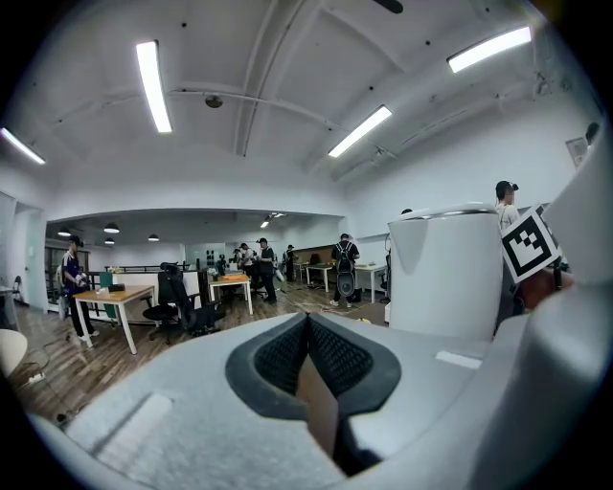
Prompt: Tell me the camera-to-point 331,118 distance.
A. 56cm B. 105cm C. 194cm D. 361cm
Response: C

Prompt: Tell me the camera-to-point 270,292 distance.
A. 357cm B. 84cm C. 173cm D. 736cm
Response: A

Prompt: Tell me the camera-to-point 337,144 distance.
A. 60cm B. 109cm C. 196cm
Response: C

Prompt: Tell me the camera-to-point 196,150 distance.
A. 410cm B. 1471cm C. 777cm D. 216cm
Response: D

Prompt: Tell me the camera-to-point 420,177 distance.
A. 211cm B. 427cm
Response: A

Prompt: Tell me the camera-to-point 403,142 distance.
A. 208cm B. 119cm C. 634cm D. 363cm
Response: A

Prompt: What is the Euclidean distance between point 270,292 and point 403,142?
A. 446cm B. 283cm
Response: A

